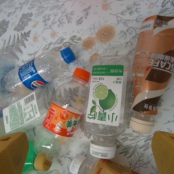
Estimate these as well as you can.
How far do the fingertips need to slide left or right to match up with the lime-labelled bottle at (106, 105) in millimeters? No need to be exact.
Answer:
Probably 26 millimeters to the right.
